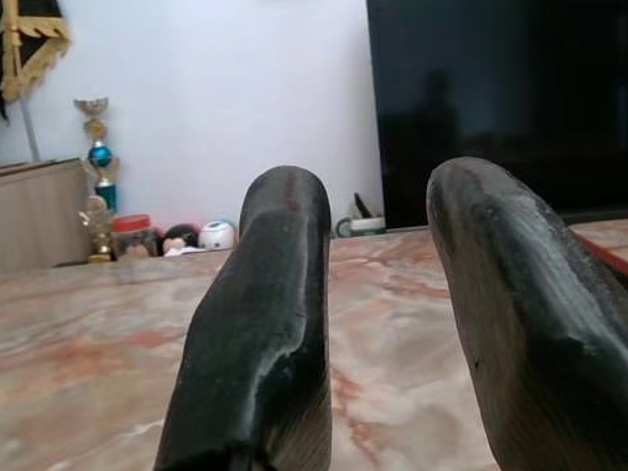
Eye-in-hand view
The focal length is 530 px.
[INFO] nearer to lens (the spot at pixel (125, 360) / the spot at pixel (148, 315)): the spot at pixel (125, 360)
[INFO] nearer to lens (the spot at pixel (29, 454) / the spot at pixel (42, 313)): the spot at pixel (29, 454)
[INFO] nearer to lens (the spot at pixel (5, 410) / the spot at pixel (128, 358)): the spot at pixel (5, 410)
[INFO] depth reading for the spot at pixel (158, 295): 77cm
